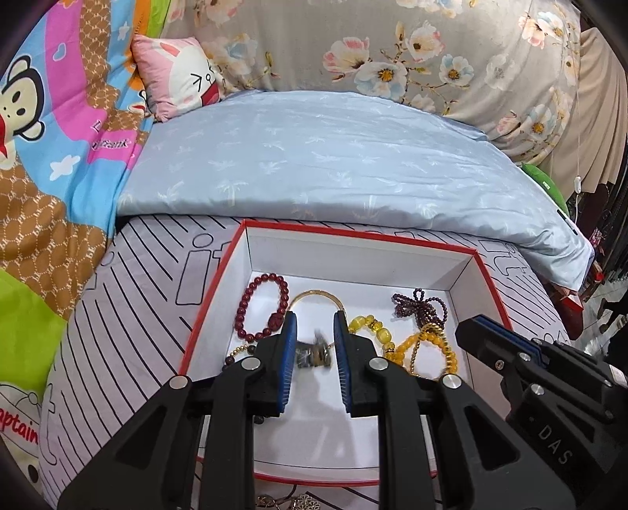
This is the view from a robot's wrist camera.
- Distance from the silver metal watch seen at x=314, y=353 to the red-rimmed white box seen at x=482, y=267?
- 17.4 centimeters
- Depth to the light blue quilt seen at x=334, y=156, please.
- 39.3 centimeters
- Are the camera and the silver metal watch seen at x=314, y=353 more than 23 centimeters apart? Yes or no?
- no
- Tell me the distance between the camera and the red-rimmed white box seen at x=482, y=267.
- 18.9 centimeters
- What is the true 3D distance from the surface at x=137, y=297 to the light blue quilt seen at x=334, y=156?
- 36.1 centimeters
